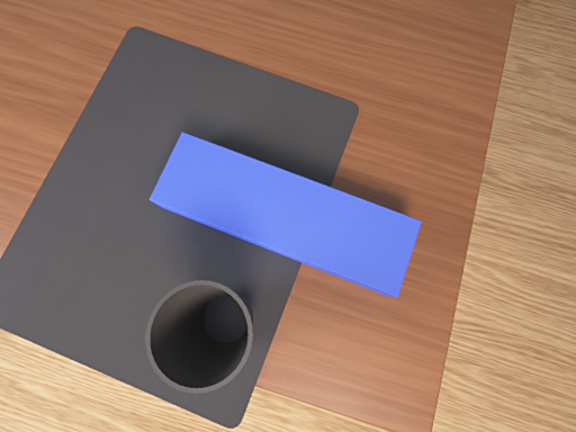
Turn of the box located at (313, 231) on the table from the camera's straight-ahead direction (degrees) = 68
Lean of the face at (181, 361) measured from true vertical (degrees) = 6
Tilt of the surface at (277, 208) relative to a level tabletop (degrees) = 0
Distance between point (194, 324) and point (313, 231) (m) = 0.134
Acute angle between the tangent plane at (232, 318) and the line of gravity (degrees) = 90
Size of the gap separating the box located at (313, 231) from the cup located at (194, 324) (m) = 0.047
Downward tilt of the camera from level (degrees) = 79
